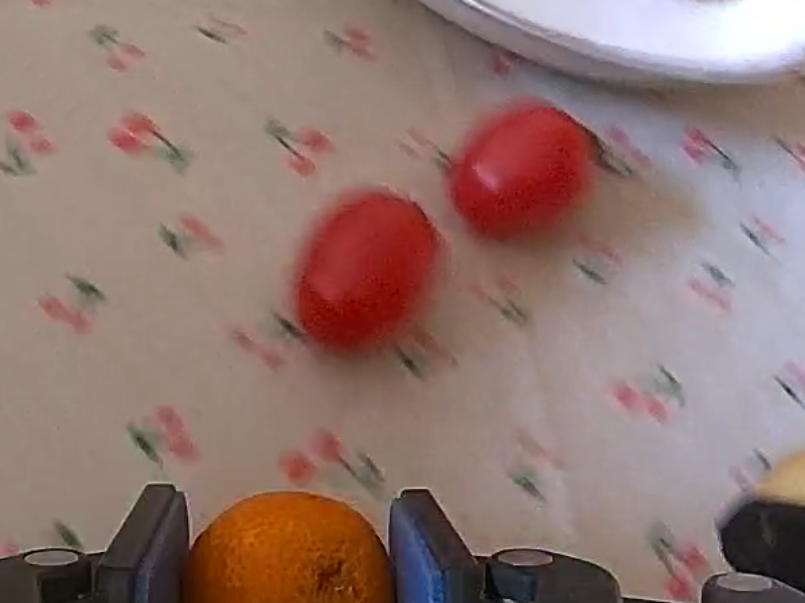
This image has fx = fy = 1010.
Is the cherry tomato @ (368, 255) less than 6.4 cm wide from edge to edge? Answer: yes
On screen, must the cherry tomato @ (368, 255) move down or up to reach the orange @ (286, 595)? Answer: down
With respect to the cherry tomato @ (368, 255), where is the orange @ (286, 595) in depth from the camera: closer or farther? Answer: closer
